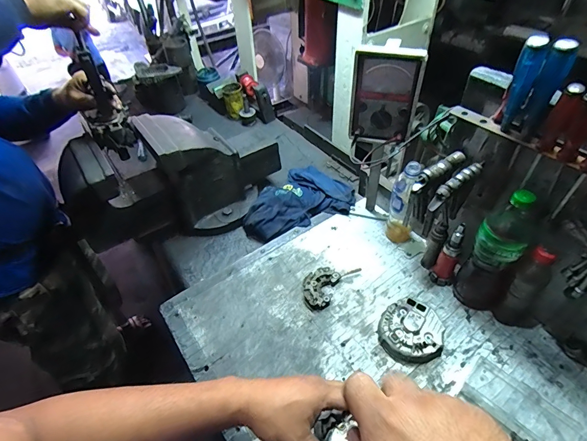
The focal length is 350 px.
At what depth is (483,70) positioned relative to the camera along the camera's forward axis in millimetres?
554

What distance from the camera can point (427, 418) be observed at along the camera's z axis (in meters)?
0.221

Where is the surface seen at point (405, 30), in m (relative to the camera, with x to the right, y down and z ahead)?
(0.342, -0.580, 1.076)

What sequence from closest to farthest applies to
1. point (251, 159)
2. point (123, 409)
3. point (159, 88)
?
point (123, 409), point (251, 159), point (159, 88)

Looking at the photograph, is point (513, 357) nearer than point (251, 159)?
Yes

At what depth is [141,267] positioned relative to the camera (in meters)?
1.843

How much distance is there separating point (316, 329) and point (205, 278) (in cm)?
28.6

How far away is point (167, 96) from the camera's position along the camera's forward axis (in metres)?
1.325

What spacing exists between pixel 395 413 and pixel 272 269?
0.591 m

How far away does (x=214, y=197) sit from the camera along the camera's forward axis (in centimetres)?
90.6

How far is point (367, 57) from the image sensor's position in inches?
24.51

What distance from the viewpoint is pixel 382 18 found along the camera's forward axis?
125.7cm

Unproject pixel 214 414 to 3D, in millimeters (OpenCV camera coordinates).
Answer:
(-92, 224, 408)

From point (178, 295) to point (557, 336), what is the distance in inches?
29.56

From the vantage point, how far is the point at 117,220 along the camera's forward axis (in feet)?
2.636

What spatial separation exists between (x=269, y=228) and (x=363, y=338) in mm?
358

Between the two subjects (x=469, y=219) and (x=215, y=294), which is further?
(x=215, y=294)

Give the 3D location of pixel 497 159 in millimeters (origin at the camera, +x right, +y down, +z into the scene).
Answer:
(336, -99, 578)

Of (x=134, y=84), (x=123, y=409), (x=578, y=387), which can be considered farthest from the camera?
(x=134, y=84)

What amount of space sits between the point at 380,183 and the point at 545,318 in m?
0.434

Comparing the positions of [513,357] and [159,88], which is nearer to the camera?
[513,357]

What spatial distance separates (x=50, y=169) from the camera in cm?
98.5

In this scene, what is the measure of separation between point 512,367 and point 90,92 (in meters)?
0.948
